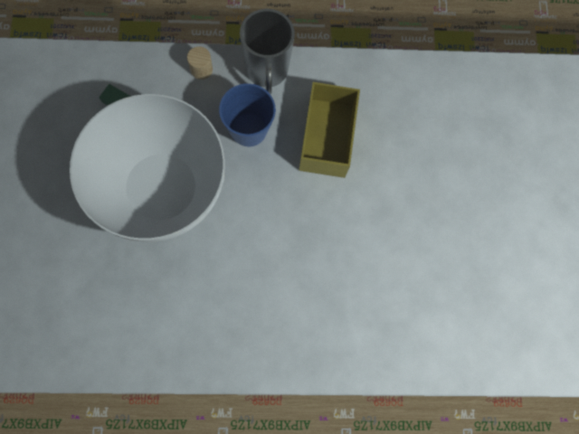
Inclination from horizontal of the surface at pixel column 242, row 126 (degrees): 0
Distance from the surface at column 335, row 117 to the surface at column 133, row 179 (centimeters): 35.7
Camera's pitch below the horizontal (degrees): 76
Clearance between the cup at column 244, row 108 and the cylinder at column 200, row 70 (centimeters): 8.1
